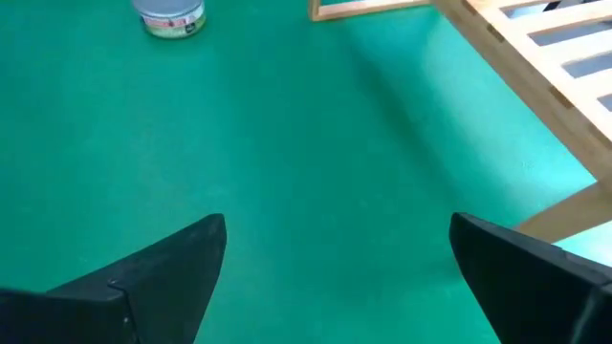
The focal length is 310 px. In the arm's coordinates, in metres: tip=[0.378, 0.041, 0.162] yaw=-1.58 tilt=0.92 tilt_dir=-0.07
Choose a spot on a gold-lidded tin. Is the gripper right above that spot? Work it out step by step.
Gold-lidded tin: pixel (173, 17)
Where the gripper would land: (307, 306)
Gap right in the picture ≈ -0.174 m
Gap up in the picture ≈ 0.326 m
Picture right, in the arm's axes = (cos(yaw), sin(yaw)) = (cos(-1.58), sin(-1.58)) = (-0.009, -1.000)
Picture up, in the arm's axes = (-sin(yaw), cos(yaw)) = (1.000, -0.009)
Move = gap right * picture right + gap up * picture up = -0.174 * (-0.009, -1.000) + 0.326 * (1.000, -0.009) = (0.328, 0.171) m
Goal = tip + move = (0.378, 0.041) + (0.328, 0.171) = (0.706, 0.212) m
Length of the move = sqrt(0.328^2 + 0.171^2) = 0.370 m
Lined up (within 0.02 m)? 0.370 >= 0.02, so no
